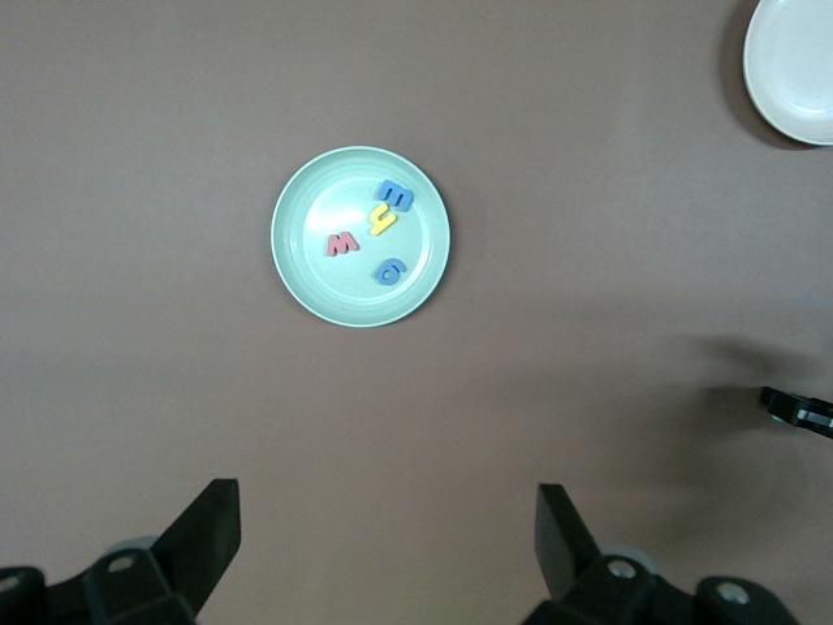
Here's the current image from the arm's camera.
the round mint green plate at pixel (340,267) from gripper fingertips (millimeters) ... 448
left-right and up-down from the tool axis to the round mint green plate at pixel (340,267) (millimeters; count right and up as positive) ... -84, 83
